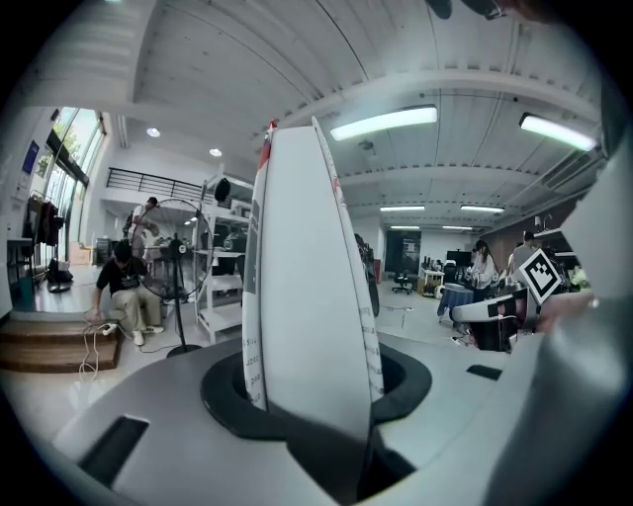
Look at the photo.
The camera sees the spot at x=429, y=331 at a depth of 6.2 ft.
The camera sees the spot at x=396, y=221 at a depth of 19.4 ft.
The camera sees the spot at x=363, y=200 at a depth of 14.5 ft.
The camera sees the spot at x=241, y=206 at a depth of 5.9 ft.
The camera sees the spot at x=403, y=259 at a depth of 19.8 ft.
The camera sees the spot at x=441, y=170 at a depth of 7.1 ft.
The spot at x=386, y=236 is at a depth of 20.8 ft.
